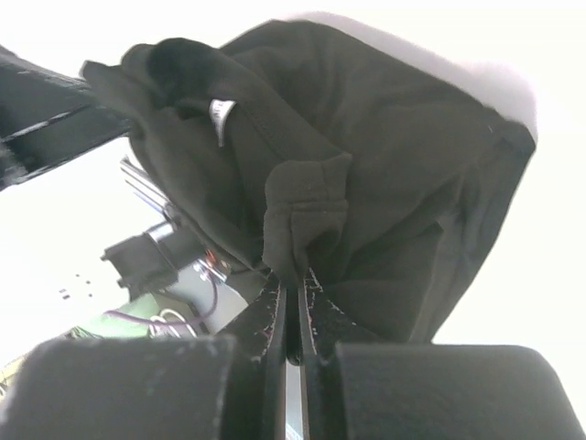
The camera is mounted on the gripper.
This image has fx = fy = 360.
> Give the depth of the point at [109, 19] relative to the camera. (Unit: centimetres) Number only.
47.3
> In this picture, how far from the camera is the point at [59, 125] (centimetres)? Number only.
20.2
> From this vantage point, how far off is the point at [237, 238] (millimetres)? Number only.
201
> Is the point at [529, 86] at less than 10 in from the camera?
Yes.
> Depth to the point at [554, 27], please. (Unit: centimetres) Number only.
16.3
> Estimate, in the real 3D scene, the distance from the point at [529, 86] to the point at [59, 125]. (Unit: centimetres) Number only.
26.3
